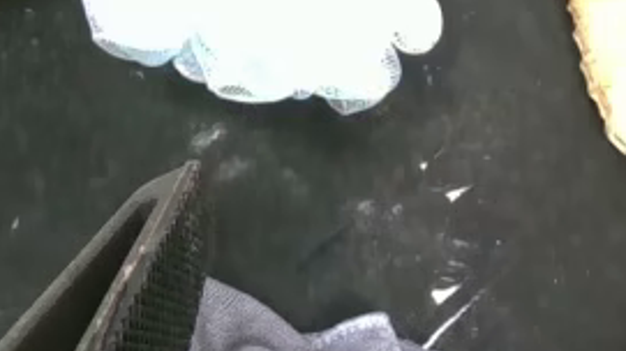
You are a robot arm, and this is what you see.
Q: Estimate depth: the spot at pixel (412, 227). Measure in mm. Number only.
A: 310
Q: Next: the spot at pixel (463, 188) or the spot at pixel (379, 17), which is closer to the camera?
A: spot at pixel (379, 17)
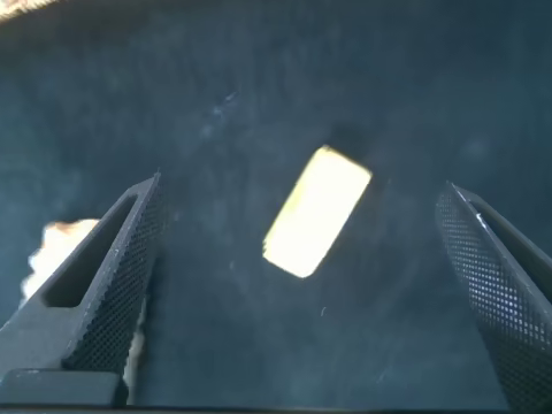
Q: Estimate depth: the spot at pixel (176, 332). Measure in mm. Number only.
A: 241
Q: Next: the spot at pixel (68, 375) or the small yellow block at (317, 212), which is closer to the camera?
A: spot at pixel (68, 375)
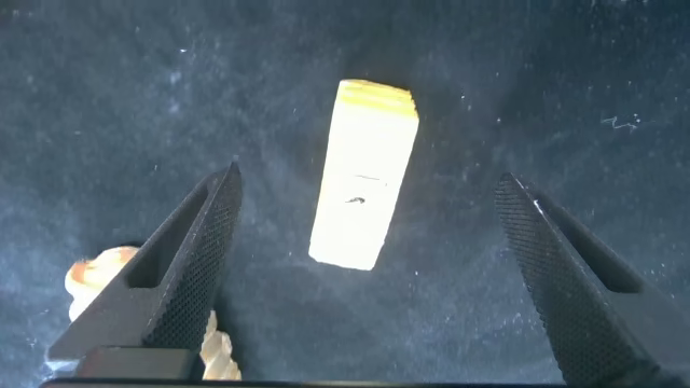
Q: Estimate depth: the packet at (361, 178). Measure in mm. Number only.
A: 114
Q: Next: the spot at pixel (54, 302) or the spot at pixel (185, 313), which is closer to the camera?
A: spot at pixel (185, 313)
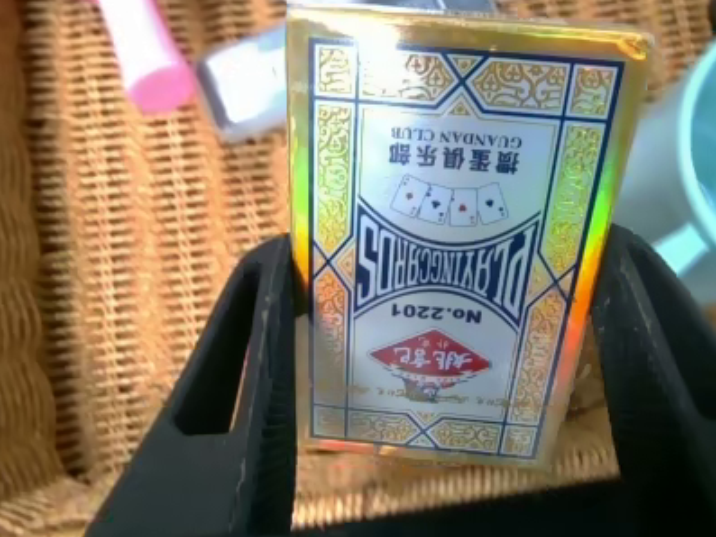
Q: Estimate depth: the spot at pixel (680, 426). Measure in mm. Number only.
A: 74
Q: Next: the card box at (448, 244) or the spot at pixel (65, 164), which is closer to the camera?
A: card box at (448, 244)
